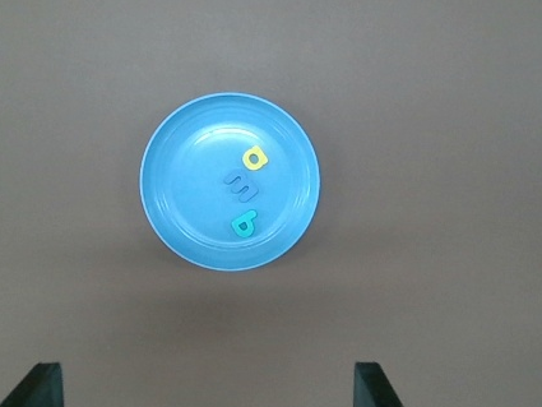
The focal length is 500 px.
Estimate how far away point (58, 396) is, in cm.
14.7
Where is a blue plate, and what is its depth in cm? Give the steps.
Pixel: (230, 169)
Endpoints: (140, 181), (319, 181)
Size in pixels = 319 - 140 = 179 px
True size ~ 19.6 cm
Distance = focal length * true size / size in pixels = 500 * 19.6 / 179 = 54.7 cm
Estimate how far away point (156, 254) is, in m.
0.576
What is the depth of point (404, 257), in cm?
57.9
